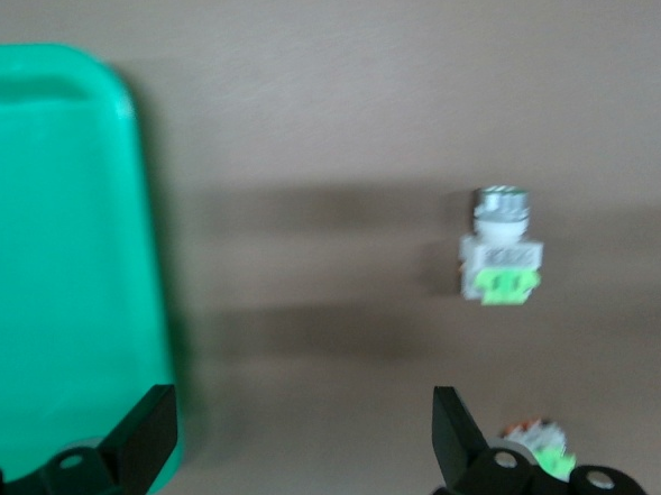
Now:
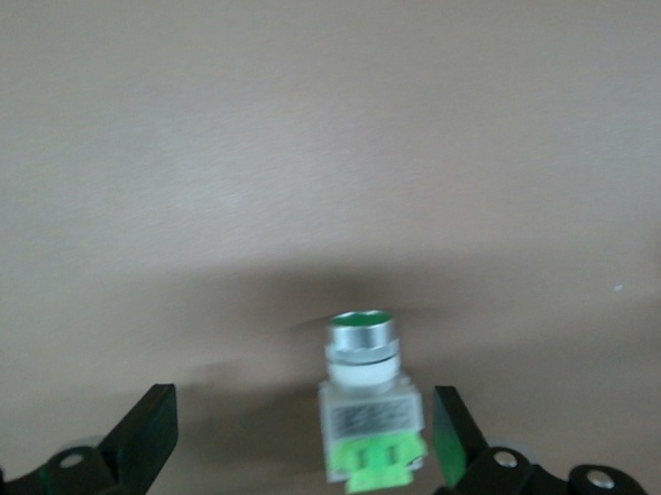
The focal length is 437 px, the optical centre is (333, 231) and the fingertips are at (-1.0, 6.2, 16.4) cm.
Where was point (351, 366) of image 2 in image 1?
[494, 222]
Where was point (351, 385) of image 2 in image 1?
[494, 235]
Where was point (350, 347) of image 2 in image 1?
[497, 208]
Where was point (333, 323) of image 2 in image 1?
[486, 192]
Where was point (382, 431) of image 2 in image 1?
[512, 266]
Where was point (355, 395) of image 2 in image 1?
[496, 241]
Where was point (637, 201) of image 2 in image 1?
out of view
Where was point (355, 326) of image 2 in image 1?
[503, 194]
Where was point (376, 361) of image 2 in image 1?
[513, 221]
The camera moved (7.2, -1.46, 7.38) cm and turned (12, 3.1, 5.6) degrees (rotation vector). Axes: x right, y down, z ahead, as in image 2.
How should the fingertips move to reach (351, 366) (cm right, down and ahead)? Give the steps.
Same point in image 1: (494, 222)
Lens distortion: small
Without the rotation = (494, 222) rotated by (-12, -3.1, -5.6) degrees = (472, 299)
Disparity in x = 472 - 351 = 121 px
Pixels from centre = 472 - 333 = 139 px
Depth = (focal length * move right - pixels from centre * move ahead) / disparity = (437 * 7.2 - 139 * 7.38) / 121 = (3146.4 - 1025.82) / 121 = 2120.58 / 121 = 17.5 cm
Right of the camera = (x - centre x) * depth / focal length = (351 - 333) * 17.5 / 437 = 0.7 cm
Down from the camera = (y - centre y) * depth / focal length = (366 - 231) * 17.5 / 437 = 5.4 cm
Offset = (right, down, depth) - fingertips = (0.7, 5.4, 17.5) - (-1.0, 6.2, 16.4) = (1.7, -0.8, 1.1) cm
Is that point where the fingertips would close? maybe
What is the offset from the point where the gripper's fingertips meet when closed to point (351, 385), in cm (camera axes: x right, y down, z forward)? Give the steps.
Same point in image 1: (494, 235)
Lens distortion: small
Without the rotation = (494, 235) rotated by (-12, -3.1, -5.6) degrees = (475, 312)
Disparity in x = 475 - 351 = 124 px
Pixels from centre = 475 - 333 = 142 px
Depth = (focal length * move right - pixels from centre * move ahead) / disparity = (437 * 7.2 - 142 * 7.38) / 124 = (3146.4 - 1047.96) / 124 = 2098.44 / 124 = 16.9 cm
Right of the camera = (x - centre x) * depth / focal length = (351 - 333) * 16.9 / 437 = 0.7 cm
Down from the camera = (y - centre y) * depth / focal length = (385 - 231) * 16.9 / 437 = 6.0 cm
Offset = (right, down, depth) - fingertips = (0.7, 6.0, 16.9) - (-1.0, 6.2, 16.4) = (1.7, -0.2, 0.5) cm
Is that point where the fingertips would close? yes
